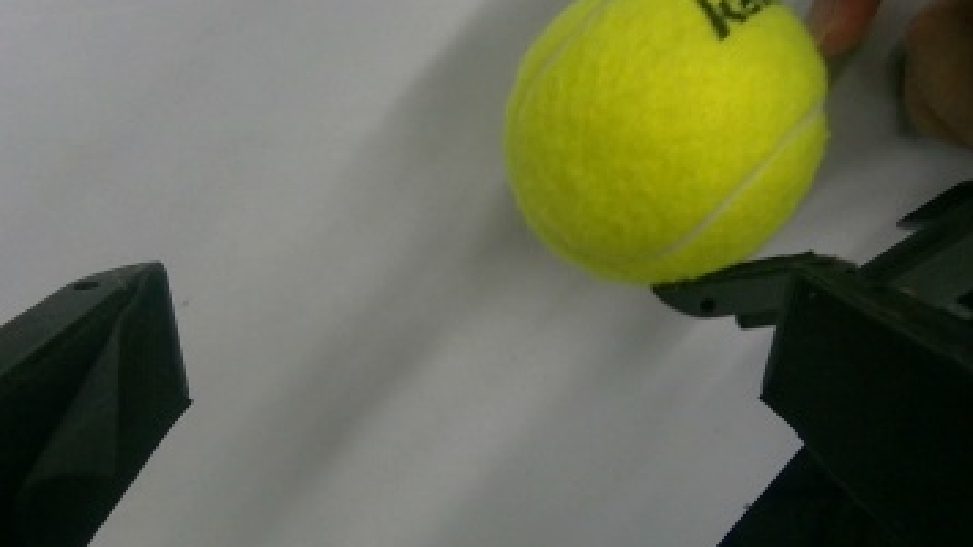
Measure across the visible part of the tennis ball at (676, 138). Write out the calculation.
Actual size ≈ 6.3 cm
Edges: (506, 138), (824, 138)
Apparent size = 824 - 506 = 318 px
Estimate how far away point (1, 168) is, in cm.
16.4
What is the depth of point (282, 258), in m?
0.177
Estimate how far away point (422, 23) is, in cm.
17.3
